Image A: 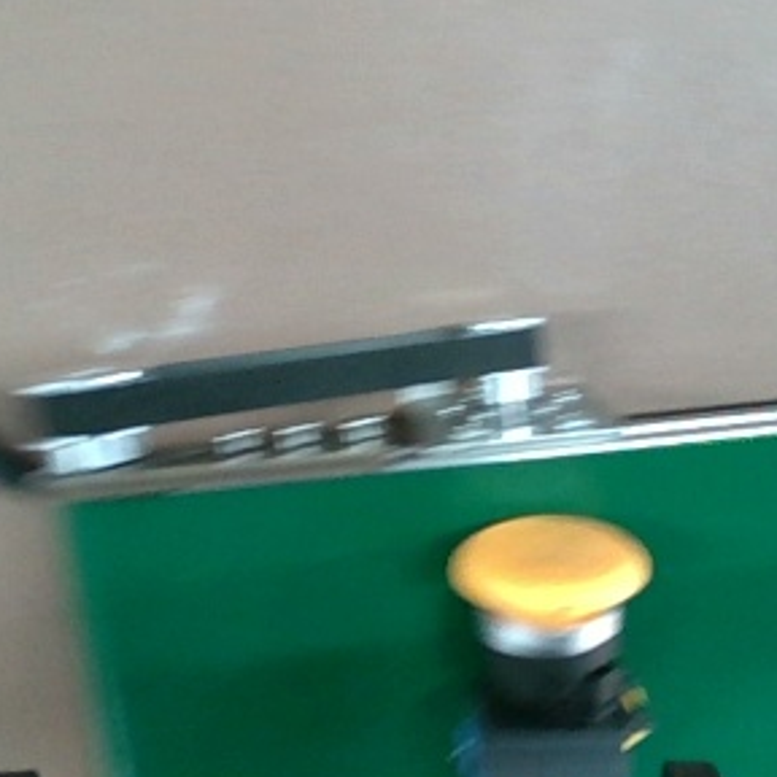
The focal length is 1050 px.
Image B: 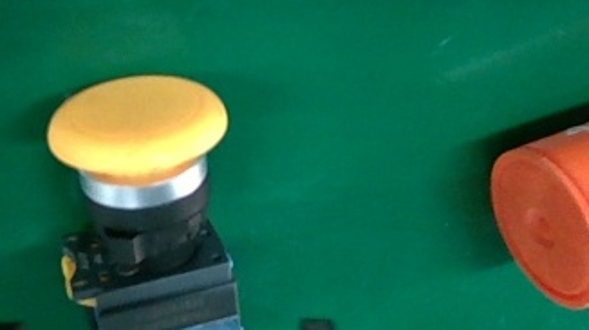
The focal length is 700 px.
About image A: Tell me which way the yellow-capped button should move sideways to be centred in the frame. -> left
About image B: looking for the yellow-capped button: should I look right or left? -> left
